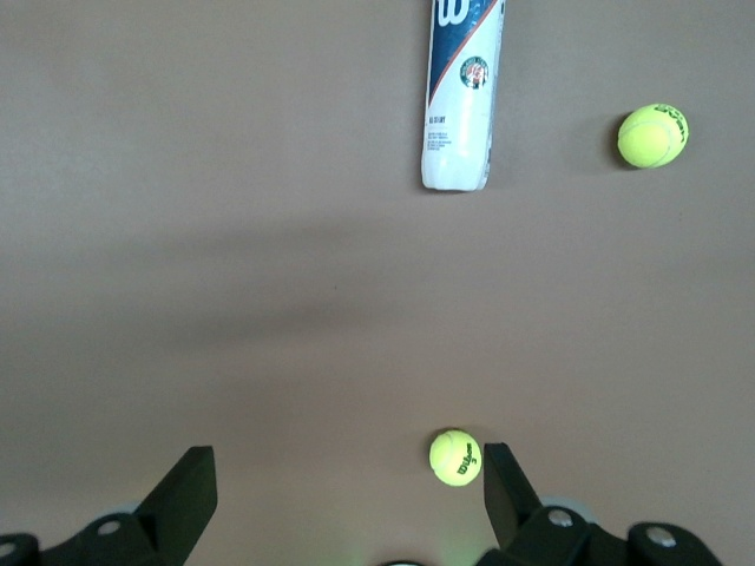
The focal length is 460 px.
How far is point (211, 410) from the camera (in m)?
0.627
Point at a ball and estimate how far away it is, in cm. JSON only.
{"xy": [654, 135], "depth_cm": 47.8}
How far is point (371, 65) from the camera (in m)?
0.513
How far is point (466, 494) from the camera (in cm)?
66.1
